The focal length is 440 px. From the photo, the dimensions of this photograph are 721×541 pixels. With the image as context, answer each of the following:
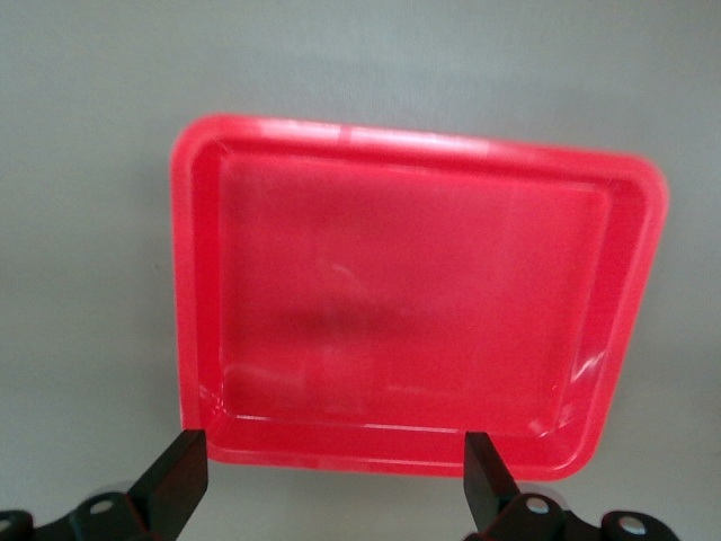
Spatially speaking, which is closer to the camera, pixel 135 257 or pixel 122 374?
pixel 135 257

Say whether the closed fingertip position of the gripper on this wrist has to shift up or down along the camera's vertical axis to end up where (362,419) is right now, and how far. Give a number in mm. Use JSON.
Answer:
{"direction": "down", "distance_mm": 60}

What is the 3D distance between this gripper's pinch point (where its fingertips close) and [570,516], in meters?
0.09

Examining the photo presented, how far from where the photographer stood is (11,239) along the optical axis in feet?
1.04

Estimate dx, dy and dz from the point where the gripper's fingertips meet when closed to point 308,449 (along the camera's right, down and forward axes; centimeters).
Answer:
(-3.5, 7.8, 18.8)

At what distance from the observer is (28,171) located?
0.30 m

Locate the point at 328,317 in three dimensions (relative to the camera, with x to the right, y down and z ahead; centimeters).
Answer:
(-2.8, 3.3, 34.2)

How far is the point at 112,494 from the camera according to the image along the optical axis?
0.359ft

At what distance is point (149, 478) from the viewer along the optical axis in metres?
0.12

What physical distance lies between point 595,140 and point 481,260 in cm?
11.6

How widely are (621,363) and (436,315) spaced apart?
0.473 ft

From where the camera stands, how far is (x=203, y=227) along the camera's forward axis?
30.1 centimetres

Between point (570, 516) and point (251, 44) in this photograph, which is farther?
point (251, 44)

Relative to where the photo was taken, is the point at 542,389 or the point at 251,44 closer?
the point at 251,44

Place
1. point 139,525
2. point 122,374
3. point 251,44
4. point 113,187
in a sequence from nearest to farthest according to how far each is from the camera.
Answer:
point 139,525 → point 251,44 → point 113,187 → point 122,374

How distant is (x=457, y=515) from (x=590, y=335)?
0.687 ft

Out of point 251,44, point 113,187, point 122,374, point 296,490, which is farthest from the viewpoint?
point 296,490

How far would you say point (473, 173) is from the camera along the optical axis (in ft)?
1.02

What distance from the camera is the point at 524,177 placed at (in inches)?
12.33

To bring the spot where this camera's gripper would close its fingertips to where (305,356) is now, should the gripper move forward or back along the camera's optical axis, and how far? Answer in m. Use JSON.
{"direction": "forward", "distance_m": 0.188}

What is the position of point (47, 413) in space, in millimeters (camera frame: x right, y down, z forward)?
(-265, 115, 363)

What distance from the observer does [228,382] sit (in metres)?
0.36

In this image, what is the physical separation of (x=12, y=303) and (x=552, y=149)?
0.41m

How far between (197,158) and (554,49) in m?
0.25

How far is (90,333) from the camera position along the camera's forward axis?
1.123ft

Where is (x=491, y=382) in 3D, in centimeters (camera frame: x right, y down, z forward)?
(10.7, 9.0, 36.4)

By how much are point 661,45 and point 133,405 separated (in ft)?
1.57
